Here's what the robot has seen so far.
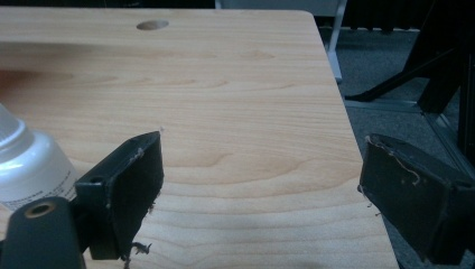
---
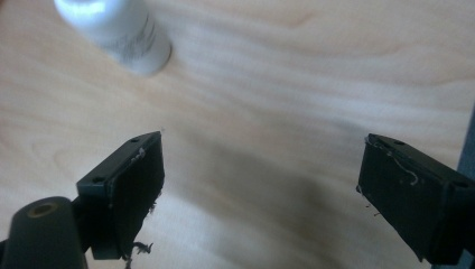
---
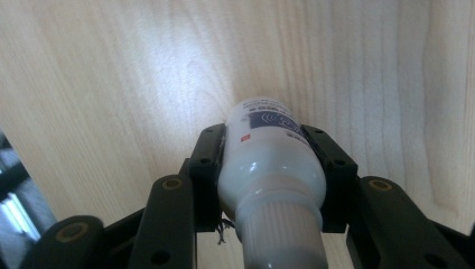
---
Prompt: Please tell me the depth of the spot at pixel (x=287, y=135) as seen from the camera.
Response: 77 mm

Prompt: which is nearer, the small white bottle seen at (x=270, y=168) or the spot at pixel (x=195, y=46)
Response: the small white bottle seen at (x=270, y=168)

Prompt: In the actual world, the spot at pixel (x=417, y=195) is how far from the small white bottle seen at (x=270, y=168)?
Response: 125 mm

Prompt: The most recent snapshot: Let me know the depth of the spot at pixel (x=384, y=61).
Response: 119 mm

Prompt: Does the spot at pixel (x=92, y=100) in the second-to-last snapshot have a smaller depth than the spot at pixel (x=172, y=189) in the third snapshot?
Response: nope

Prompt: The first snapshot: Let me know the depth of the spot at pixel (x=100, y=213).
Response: 64 mm

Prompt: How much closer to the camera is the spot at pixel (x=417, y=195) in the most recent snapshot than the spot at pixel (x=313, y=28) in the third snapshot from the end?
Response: 205 mm

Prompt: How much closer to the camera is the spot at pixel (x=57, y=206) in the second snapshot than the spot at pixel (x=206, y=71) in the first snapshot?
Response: 198 mm

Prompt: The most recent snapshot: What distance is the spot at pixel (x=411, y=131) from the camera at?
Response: 130 mm

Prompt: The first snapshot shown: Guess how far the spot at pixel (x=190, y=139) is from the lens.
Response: 182 mm

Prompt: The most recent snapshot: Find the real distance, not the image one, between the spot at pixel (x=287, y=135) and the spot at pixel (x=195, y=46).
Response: 74 mm

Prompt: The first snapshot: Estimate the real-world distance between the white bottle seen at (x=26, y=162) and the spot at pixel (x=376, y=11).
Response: 2170 mm

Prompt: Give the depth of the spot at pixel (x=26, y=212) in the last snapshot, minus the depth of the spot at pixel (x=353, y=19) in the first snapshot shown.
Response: -1629 mm

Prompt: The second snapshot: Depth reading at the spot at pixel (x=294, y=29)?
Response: 136 mm

